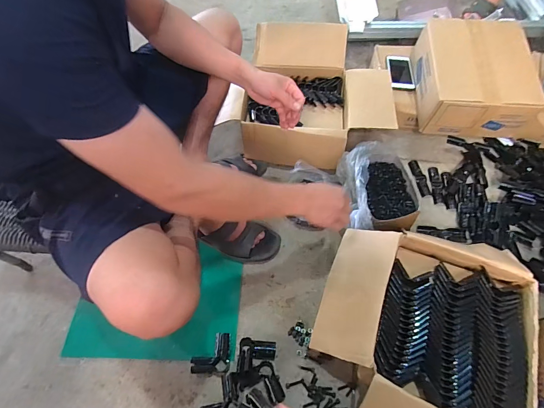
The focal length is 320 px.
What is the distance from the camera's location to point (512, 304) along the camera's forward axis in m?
0.663

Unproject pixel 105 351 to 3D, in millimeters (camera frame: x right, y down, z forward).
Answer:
(-377, 333, 731)

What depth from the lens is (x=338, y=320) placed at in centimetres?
67.6

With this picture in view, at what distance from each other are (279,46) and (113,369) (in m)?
1.017

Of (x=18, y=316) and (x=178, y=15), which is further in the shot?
(x=18, y=316)

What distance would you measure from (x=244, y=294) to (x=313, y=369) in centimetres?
23.0

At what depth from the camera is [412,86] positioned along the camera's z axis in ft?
3.236

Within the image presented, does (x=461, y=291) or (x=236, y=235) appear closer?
(x=461, y=291)

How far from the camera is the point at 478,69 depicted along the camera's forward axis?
86.0cm

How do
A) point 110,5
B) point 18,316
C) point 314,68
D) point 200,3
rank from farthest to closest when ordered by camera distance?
point 200,3
point 314,68
point 18,316
point 110,5

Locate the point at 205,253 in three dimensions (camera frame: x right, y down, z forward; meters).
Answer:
(-0.174, 0.129, 0.843)

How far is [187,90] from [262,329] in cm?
57.9

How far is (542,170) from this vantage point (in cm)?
91.0

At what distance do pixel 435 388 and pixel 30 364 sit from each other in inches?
34.03

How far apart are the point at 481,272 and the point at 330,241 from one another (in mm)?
348

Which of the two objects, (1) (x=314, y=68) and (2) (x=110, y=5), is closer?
(2) (x=110, y=5)

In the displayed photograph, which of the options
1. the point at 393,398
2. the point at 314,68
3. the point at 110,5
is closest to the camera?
the point at 110,5

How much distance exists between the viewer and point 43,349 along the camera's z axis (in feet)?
2.469

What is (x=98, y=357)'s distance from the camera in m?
0.729

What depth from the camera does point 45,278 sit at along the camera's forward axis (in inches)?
33.23

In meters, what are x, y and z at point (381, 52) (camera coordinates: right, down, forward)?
(0.367, -0.508, 1.085)

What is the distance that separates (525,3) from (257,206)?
1.520 metres

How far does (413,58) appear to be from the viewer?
3.346 ft
